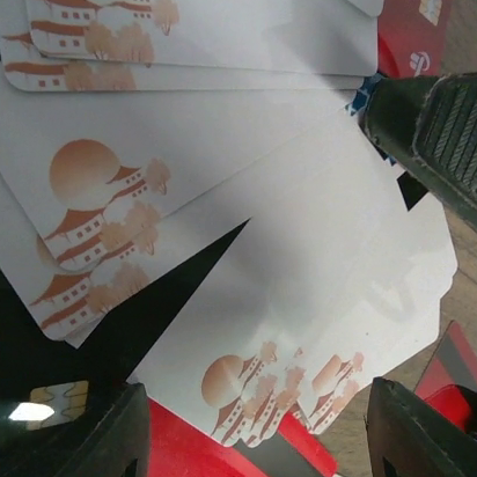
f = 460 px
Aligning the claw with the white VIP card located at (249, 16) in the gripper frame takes 0.2 centimeters left and 7.5 centimeters up.
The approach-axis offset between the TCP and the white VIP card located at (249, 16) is 3.7 centimeters.
